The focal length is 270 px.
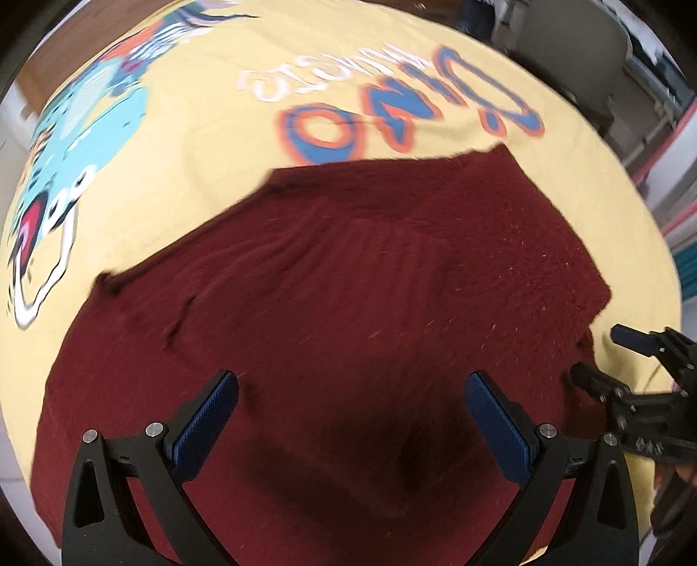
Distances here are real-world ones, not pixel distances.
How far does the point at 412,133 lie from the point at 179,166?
10.48 inches

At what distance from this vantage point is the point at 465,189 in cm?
20.0

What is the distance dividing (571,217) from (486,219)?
0.16m

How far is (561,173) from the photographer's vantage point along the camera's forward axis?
0.812ft

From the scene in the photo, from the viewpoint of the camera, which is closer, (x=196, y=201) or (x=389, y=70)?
(x=196, y=201)

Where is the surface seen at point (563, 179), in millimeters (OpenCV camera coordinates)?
(269, -152, 245)

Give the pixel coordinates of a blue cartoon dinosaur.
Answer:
[87,113]

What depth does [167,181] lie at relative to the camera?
0.24m

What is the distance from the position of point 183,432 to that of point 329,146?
26.4 cm

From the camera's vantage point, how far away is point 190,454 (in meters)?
0.06

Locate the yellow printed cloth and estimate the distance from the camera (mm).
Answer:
(218, 143), 249 mm

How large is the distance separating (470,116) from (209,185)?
31.5 cm

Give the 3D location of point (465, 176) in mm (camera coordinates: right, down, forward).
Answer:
(98, -105, 205)

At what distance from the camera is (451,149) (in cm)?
24.6

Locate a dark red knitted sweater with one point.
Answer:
(348, 304)

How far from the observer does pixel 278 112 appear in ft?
0.86

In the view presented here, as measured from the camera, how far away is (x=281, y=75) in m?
0.29

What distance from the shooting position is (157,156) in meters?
0.25
